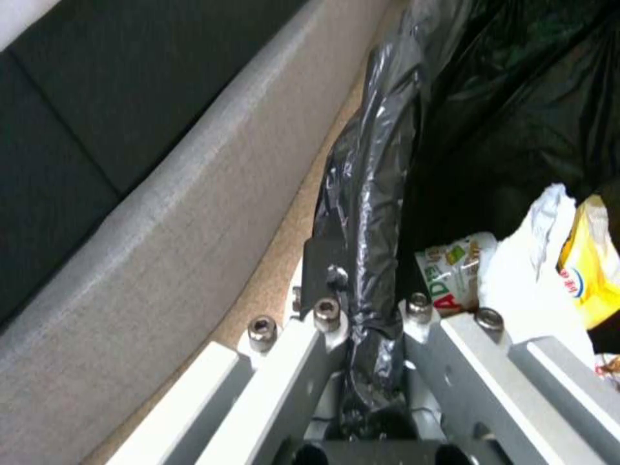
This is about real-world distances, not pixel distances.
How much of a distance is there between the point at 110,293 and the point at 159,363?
4.89 inches

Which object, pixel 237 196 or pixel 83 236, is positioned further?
pixel 237 196

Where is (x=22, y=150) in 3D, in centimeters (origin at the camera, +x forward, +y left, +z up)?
(23.0, 21.3, 4.7)

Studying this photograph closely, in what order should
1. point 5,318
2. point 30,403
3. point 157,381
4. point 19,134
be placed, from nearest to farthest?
point 19,134 < point 5,318 < point 30,403 < point 157,381

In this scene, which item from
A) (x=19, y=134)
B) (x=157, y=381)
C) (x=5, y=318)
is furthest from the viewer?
(x=157, y=381)

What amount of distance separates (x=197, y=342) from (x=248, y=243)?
4.82 inches

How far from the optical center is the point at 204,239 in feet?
1.19

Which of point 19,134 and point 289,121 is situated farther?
point 289,121

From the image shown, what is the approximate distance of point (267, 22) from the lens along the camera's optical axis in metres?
0.37

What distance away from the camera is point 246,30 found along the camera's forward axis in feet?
1.16

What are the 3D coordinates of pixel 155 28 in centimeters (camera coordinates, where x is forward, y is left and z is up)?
(27.4, 13.5, 13.7)

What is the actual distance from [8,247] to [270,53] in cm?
29.2

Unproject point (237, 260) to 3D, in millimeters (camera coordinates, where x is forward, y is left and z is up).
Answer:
(428, 96, -27)

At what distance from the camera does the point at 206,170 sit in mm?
331

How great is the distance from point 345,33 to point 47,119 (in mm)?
418

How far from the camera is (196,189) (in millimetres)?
328

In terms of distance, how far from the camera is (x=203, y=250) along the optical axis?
366 mm

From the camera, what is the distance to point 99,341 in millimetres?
312

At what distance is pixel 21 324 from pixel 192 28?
251 millimetres

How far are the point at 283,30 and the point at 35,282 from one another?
331 mm

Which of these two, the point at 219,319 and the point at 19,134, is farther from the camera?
the point at 219,319

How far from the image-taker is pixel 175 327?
1.250ft

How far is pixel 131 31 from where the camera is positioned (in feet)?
0.85
